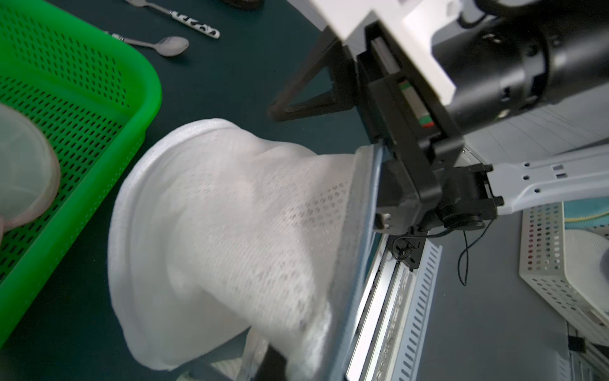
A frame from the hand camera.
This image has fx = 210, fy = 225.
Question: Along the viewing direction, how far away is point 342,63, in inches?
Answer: 6.0 inches

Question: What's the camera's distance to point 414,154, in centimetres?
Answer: 10.1 centimetres

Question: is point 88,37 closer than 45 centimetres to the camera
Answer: yes

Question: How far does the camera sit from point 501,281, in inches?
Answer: 18.3 inches

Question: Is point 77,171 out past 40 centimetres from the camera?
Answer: no

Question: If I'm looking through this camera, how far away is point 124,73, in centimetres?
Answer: 24.8 centimetres

